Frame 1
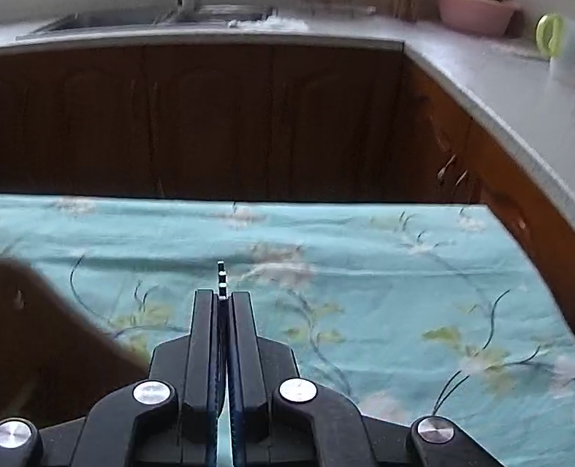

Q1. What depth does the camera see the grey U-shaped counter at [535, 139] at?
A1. 54.2 centimeters

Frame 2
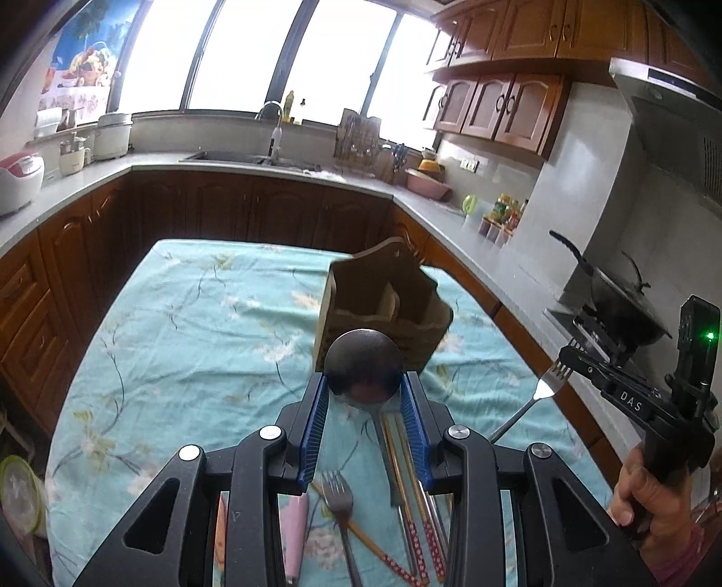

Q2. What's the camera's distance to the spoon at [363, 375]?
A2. 11.3 centimeters

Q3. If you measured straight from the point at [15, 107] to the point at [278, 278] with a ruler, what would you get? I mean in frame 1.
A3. 110.7 centimeters

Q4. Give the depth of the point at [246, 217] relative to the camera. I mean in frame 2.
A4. 137.8 centimeters

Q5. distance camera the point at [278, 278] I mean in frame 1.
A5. 37.0 centimeters

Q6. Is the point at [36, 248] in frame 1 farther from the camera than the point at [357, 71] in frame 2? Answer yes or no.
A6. No

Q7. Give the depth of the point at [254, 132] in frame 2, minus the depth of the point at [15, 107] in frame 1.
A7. 47.5 centimeters

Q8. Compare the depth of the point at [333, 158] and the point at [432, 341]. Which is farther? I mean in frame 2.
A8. The point at [333, 158]

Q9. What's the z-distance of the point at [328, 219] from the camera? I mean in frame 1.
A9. 44.2 centimeters

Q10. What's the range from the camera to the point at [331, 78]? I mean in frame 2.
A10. 145.1 centimeters

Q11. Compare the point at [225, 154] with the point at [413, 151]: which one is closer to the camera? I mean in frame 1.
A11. The point at [413, 151]

